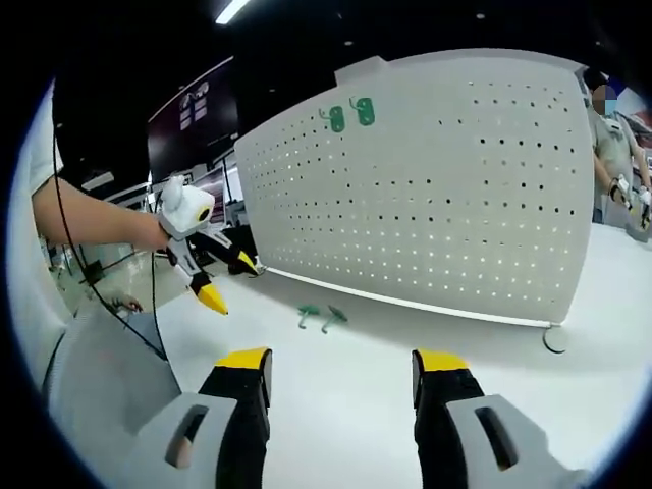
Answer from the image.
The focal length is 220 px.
Which is closer to the camera if you compare the point at <378, 338> and the green hooks near <311, 311>? -> the point at <378, 338>
Ranking the point at <188, 156> and the point at <313, 151> by distance from the camera, which comes out farther? -> the point at <188, 156>
Between the green hooks near <311, 311> and the point at <192, 104>, how far is it? -> 34.3 inches
So how far away from us is the point at <192, 104> in this picture? -> 21.4 inches
What's the depth of the point at <292, 285> in this frame? -> 19.2 inches
